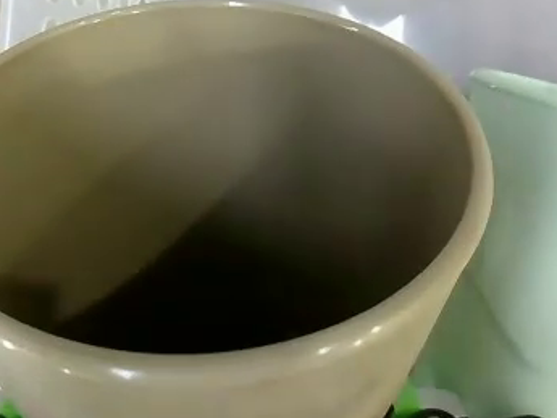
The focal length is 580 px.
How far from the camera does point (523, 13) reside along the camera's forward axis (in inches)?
6.59

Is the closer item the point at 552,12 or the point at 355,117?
the point at 355,117

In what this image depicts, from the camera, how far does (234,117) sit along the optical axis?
0.117 m

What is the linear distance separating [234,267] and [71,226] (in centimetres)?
4.2

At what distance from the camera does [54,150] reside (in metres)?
0.105

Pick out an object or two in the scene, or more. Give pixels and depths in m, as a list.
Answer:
- tan cup (204,239): 0.136 m

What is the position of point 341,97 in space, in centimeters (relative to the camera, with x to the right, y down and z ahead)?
(1.2, -2.0, 10.7)

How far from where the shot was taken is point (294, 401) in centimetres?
6.3

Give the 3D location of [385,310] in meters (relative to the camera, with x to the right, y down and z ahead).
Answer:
(0.011, 0.011, 0.062)

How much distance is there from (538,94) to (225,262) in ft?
0.265

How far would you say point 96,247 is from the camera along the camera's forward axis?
0.404 feet

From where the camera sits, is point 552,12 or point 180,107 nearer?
point 180,107

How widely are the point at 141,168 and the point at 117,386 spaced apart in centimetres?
7.0

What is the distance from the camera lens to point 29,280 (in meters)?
0.108

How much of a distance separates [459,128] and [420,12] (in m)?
0.107

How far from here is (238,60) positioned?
11.0cm

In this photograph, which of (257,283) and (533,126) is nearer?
(533,126)

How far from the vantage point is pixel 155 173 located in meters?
0.123
